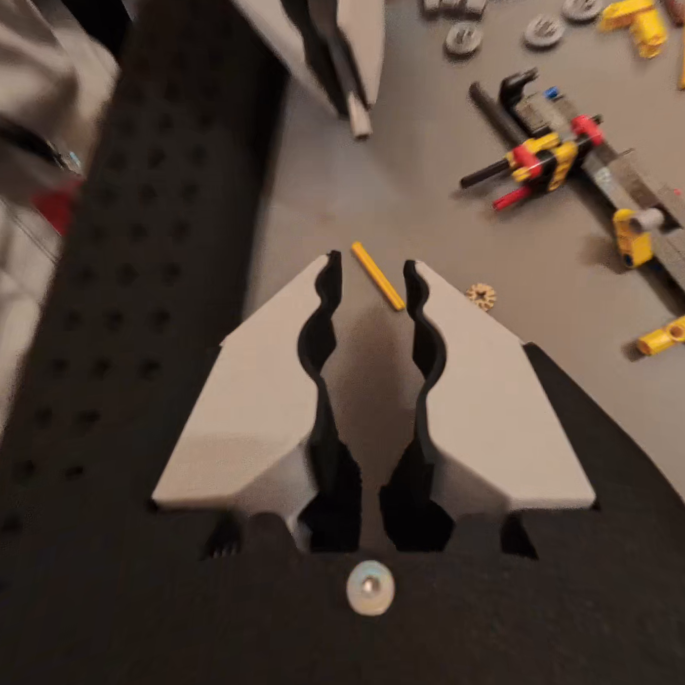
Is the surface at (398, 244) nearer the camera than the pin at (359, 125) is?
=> No.
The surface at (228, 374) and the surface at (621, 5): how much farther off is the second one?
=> 83 mm.
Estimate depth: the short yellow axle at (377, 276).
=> 180 mm.
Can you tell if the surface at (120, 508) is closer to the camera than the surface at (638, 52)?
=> Yes.
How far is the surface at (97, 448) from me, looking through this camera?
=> 179 mm.
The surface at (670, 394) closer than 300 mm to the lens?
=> Yes.
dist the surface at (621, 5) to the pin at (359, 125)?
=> 157 mm.
